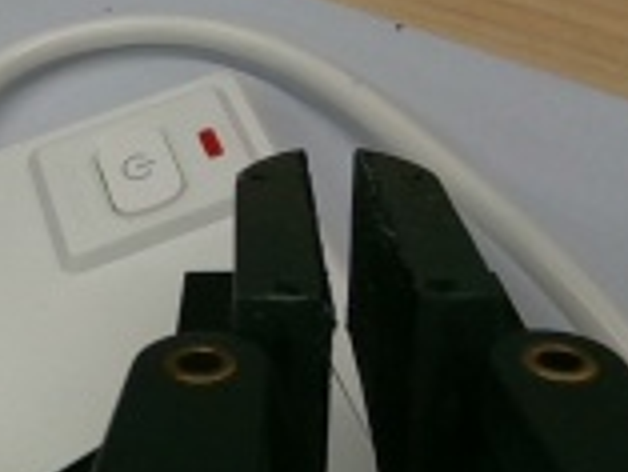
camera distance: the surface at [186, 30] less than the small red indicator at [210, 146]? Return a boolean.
False

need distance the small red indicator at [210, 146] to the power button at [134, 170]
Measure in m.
0.014 m.

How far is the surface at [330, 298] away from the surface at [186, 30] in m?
0.135 m.

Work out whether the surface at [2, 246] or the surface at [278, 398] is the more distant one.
The surface at [2, 246].

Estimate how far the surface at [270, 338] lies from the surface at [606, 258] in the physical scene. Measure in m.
0.113 m.

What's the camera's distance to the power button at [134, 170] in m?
0.153 m.

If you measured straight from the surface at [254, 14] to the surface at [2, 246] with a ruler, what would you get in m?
0.094 m.

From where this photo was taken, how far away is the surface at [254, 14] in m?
0.212 m.

